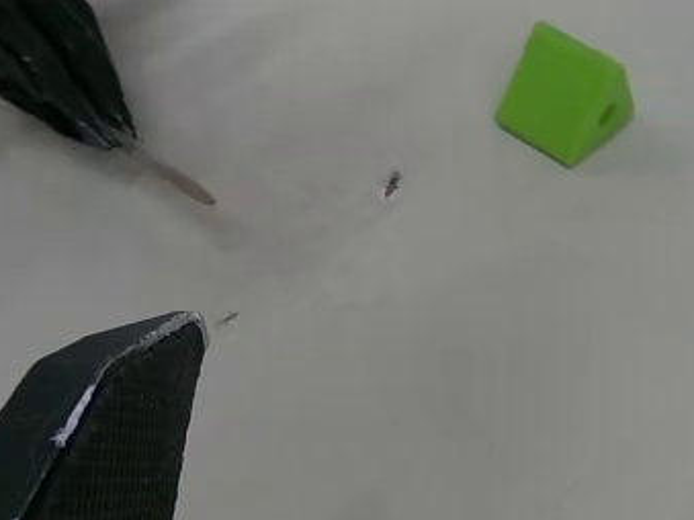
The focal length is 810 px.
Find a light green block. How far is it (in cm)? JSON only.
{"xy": [566, 95], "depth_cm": 22.4}
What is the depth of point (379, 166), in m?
0.233
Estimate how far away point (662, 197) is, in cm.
22.0
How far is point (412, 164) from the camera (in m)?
0.233
